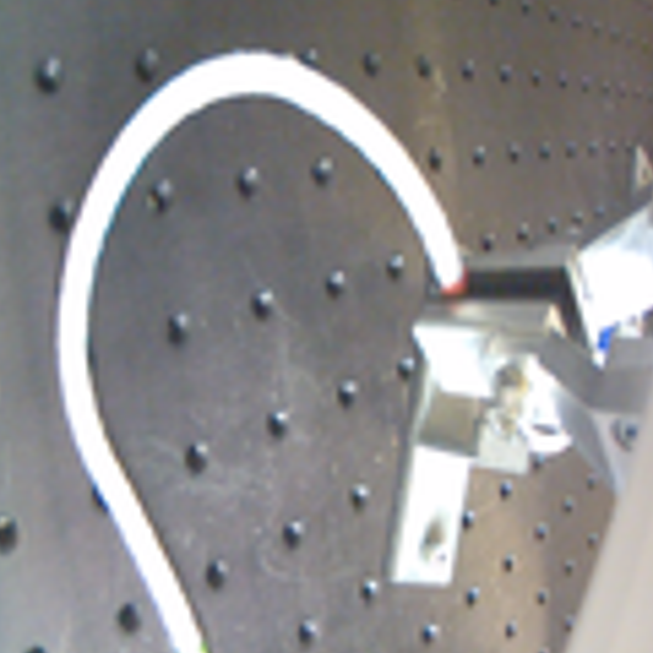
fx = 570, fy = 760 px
How much distance separates the camera from the spot at (100,138)? Measure in inches. Format: JSON -> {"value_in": 4.8}
How much distance separates the camera from the spot at (302,536)? Measure in inches. Format: JSON -> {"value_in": 6.1}
How much distance separates the camera from the spot at (198,231)? Measure in inches. Format: JSON -> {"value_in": 5.4}
How much distance separates the camera from the spot at (84,263)? Measure in inches. Format: JSON -> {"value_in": 4.1}
How much distance separates the camera from the spot at (367,579)? Measure in inches. Format: JSON -> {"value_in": 6.7}
How much distance separates the camera from the spot at (198,193)? Measure in inches. Format: JSON -> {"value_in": 5.4}
Tell me the distance from the viewpoint to the spot at (122,57). Measure in inches. Format: JSON -> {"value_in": 4.9}
